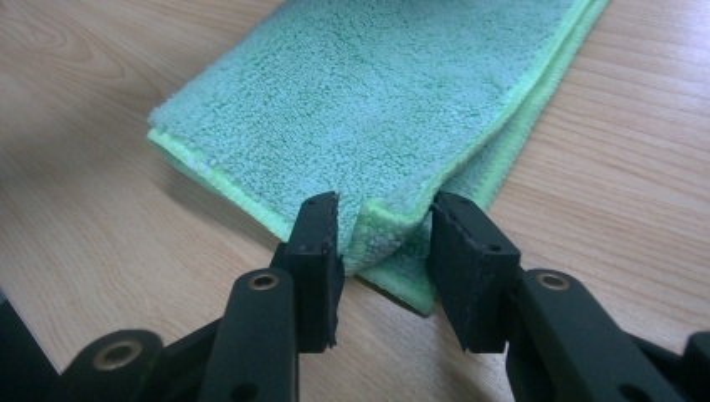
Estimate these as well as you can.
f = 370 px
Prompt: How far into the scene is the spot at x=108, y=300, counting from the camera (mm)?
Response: approximately 125 mm

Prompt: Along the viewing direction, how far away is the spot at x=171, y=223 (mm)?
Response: approximately 139 mm

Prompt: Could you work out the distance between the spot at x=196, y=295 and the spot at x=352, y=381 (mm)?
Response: approximately 59 mm

